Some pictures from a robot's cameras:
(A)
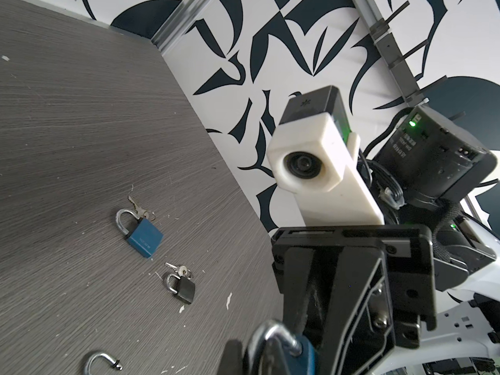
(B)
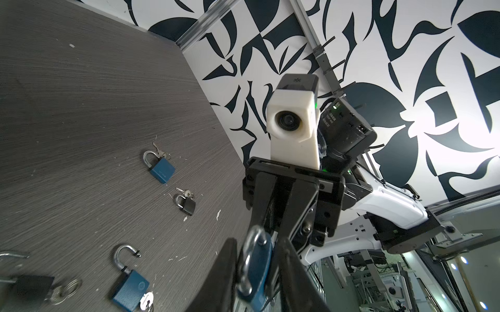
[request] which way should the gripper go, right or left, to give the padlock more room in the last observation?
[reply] Right
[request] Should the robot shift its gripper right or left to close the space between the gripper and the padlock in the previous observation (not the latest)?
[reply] Left
